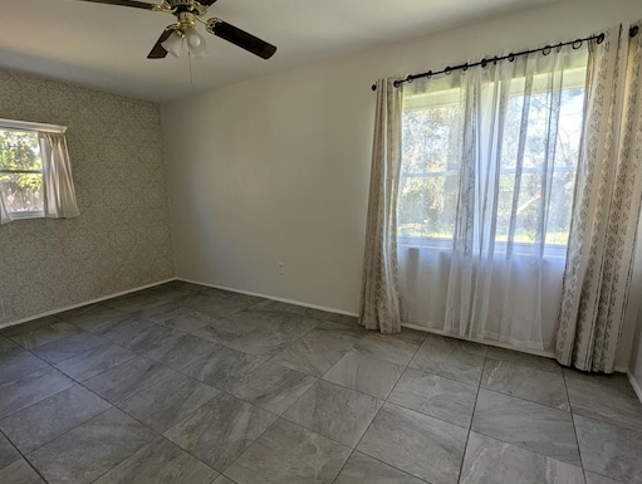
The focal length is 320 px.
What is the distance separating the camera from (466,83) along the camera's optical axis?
248cm

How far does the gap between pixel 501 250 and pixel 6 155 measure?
4.52 m

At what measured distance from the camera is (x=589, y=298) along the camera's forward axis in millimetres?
2283

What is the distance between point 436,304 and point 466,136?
141 centimetres

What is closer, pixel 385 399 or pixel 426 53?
pixel 385 399

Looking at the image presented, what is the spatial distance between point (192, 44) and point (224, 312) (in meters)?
2.53

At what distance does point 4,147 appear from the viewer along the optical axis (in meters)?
2.72

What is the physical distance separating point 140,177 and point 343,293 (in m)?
3.09

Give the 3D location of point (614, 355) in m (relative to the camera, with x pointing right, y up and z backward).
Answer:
(1.93, -0.75, -2.33)

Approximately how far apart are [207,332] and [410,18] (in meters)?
3.04

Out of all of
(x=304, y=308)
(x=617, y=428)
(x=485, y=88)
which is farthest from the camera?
(x=304, y=308)

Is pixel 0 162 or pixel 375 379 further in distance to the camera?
pixel 0 162

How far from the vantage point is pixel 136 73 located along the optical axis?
2987 mm

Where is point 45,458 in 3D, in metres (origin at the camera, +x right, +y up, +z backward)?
(-1.40, -1.09, -1.46)

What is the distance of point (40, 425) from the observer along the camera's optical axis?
1670 mm

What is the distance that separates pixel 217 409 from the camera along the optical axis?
1.87 meters

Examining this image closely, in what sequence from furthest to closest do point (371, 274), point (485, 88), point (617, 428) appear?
point (371, 274) > point (485, 88) > point (617, 428)

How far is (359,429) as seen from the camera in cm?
178

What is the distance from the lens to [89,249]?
350 cm

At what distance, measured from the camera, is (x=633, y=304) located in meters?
2.29

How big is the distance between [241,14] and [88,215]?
2.90 m

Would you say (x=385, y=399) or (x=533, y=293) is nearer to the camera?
(x=385, y=399)

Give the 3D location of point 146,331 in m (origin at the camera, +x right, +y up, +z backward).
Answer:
(-1.68, -0.85, -2.86)
